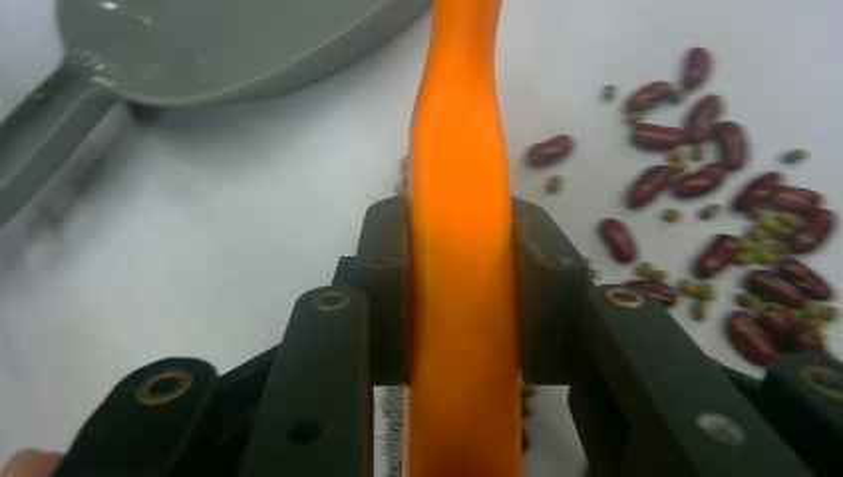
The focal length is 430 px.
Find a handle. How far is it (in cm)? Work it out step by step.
Position in the image: (464, 402)
Opposite edges: (412, 238), (511, 238)
Size in pixels = 511 - 412 = 99 px
Real size ≈ 2.0 cm
Distance = focal length · real size / size in pixels = 430 · 2.0 / 99 = 8.7 cm
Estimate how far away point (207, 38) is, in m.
0.211
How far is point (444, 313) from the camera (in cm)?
8.3
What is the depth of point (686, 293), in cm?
13.2
